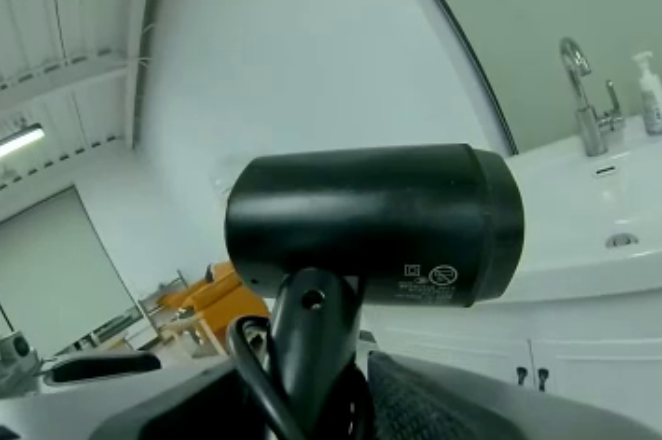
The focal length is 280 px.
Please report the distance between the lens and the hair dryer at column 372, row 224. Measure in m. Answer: The hair dryer at column 372, row 224 sits about 0.108 meters away.
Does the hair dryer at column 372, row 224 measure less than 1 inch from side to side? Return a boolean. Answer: False
